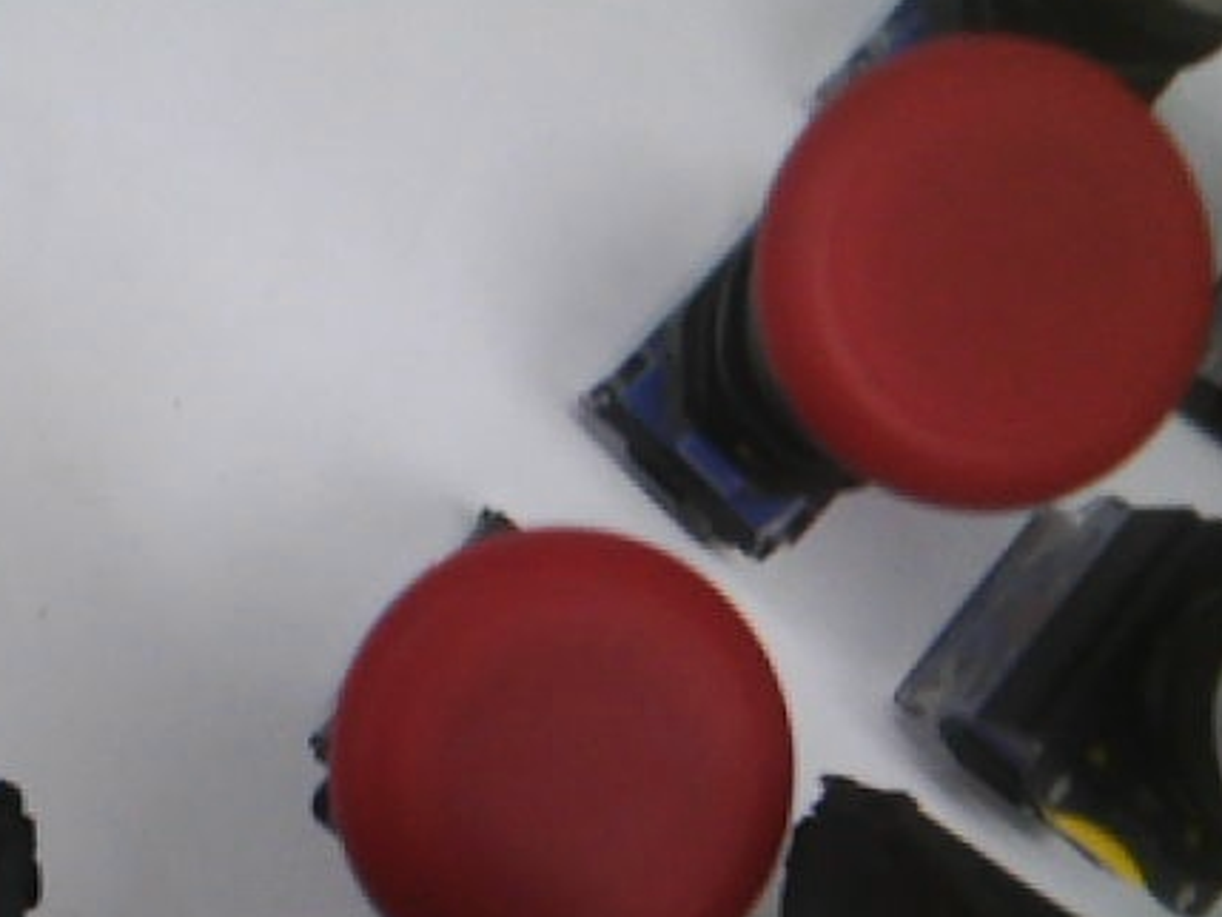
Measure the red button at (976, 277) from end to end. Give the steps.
True span: about 3.8 cm
Edge pixels: (777, 377), (1190, 171)
Apparent span = sqrt((1190 - 777)^2 + (377 - 171)^2) = 462 px
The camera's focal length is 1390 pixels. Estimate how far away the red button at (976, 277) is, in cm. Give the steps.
Depth = focal length * true span / apparent span = 1390 * 3.8 / 462 = 11.4 cm
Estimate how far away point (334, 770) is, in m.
0.116
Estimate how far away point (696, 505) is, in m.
0.179
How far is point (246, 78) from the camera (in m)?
0.188
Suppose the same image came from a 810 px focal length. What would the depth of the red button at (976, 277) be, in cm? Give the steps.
Depth = focal length * true span / apparent span = 810 * 3.8 / 462 = 6.7 cm
